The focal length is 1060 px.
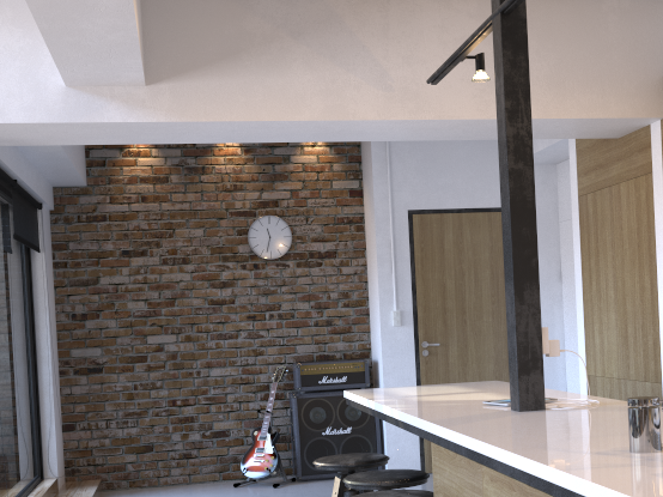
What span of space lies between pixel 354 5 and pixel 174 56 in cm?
92

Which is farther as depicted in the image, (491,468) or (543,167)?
(543,167)

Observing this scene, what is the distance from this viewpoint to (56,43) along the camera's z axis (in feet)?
14.5

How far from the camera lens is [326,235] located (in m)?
8.92

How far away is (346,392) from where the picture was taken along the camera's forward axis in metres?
5.31

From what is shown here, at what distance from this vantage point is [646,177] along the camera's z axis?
19.1 ft

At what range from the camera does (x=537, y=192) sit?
8.72m

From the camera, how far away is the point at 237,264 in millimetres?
8802

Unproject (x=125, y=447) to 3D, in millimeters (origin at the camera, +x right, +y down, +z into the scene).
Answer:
(-1651, 1595, 8565)

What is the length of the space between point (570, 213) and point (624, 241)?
2361 mm

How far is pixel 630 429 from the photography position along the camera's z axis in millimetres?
2489

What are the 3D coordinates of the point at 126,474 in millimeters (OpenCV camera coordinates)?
(-1643, 1815, 8547)

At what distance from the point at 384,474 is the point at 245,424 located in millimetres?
4588

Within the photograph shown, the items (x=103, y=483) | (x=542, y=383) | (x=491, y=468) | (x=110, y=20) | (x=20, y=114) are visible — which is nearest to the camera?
(x=491, y=468)

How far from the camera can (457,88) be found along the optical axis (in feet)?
17.8

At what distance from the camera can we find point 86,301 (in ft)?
28.3

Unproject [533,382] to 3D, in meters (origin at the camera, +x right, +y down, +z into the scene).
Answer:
(0.72, 0.47, 3.70)

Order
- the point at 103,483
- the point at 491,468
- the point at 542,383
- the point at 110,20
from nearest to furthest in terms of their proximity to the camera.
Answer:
the point at 491,468 < the point at 542,383 < the point at 110,20 < the point at 103,483

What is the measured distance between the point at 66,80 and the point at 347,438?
430 centimetres

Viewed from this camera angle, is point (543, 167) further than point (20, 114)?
Yes

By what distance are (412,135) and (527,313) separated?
230 cm

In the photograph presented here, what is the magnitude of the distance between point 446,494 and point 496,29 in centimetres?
166

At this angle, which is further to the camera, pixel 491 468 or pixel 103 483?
pixel 103 483
